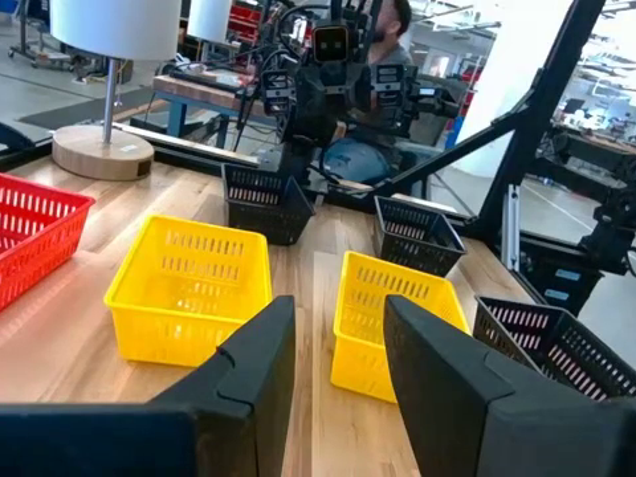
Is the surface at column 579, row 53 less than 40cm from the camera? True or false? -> False
